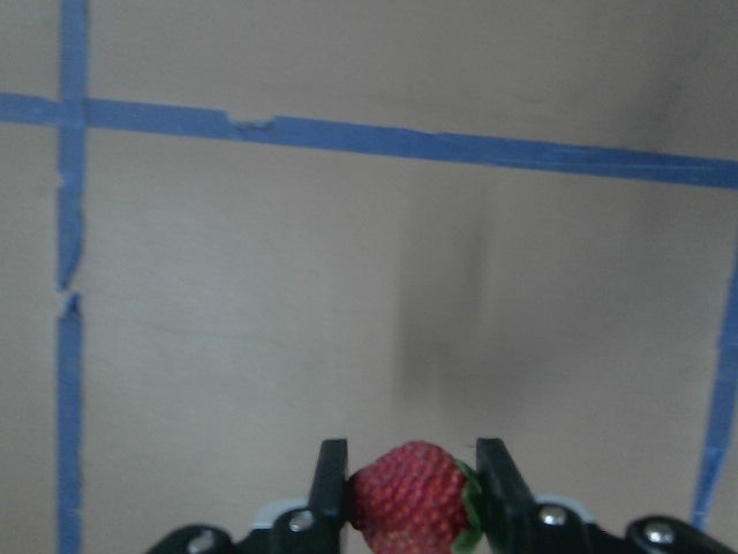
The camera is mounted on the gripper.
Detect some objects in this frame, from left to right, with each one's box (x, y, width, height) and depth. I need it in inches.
- blue tape: [0, 93, 70, 34]; 7.3 in
- blue tape: [57, 294, 26, 260]; 7.8 in
- blue tape: [57, 127, 28, 163]; 7.4 in
- blue tape: [60, 0, 28, 103]; 7.2 in
- blue tape: [88, 99, 650, 90]; 7.3 in

